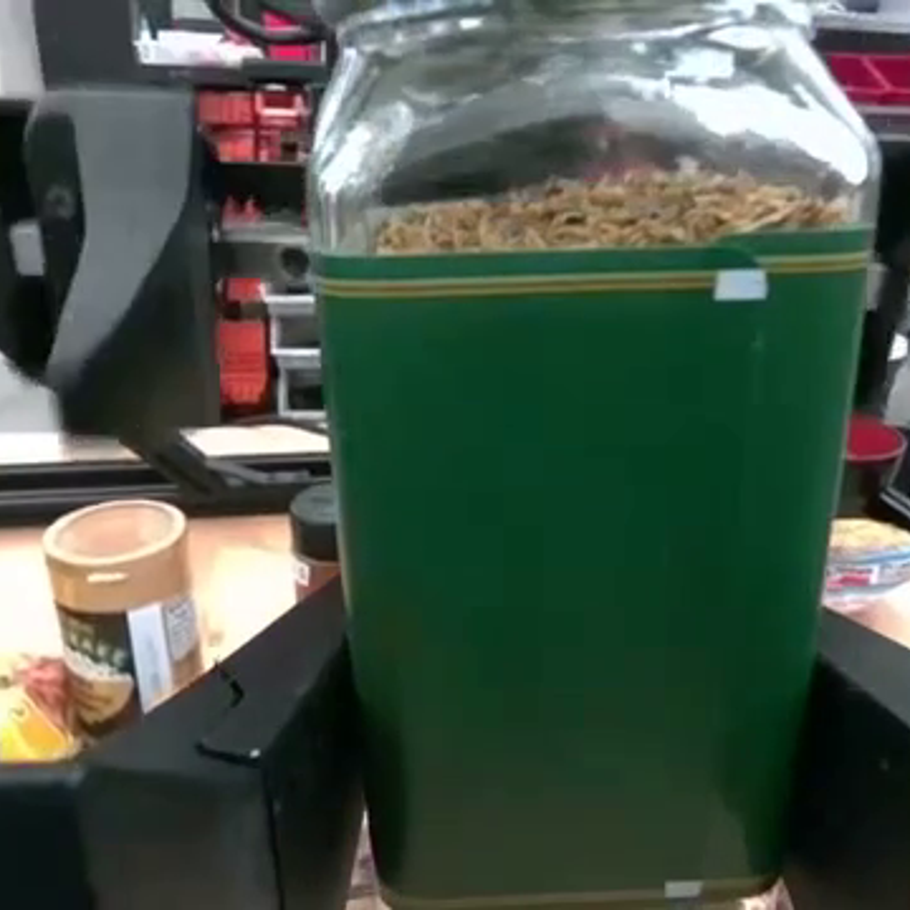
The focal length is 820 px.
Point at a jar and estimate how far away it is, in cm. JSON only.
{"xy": [577, 506], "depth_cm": 6.8}
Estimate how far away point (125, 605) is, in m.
0.339
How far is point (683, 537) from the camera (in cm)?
6.9
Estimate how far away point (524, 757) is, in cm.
7.5
